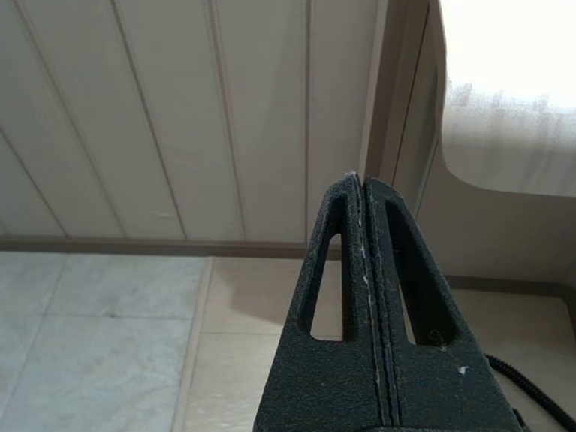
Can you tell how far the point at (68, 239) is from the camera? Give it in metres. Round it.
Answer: 1.13 metres.
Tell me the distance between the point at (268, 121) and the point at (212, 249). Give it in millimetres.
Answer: Estimated: 406 millimetres.
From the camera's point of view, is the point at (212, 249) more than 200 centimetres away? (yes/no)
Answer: No
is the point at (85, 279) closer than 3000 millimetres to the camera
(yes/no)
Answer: Yes
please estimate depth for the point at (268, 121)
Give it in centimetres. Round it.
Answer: Looks like 77 centimetres.
